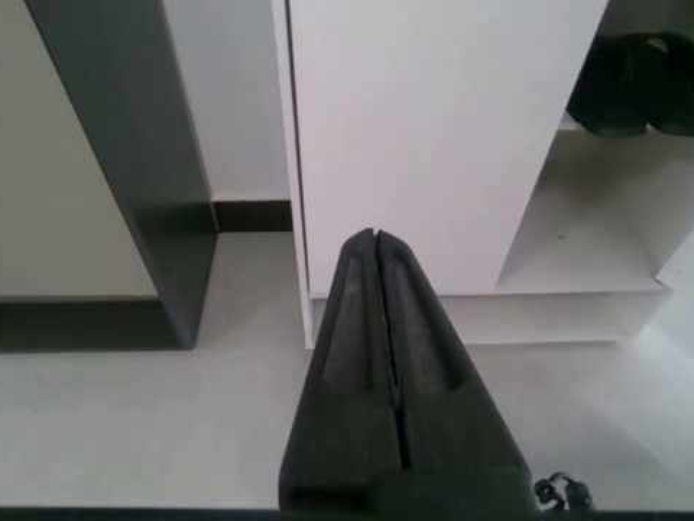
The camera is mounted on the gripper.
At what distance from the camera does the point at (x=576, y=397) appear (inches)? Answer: The z-distance from the camera to the point at (x=576, y=397) is 30.5 inches.
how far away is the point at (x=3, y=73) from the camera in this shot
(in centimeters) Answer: The point at (x=3, y=73) is at a depth of 42.6 centimeters.
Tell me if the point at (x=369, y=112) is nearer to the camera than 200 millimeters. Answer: No.
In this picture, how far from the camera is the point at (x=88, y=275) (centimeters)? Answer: The point at (x=88, y=275) sits 63.7 centimeters from the camera.
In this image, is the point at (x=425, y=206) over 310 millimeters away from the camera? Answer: Yes.
